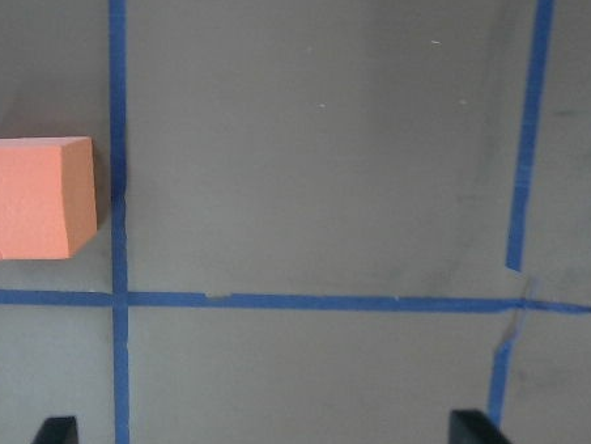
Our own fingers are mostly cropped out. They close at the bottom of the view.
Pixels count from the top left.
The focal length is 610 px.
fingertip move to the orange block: Left: 11.2cm, up: 5.0cm, forward: 16.0cm.
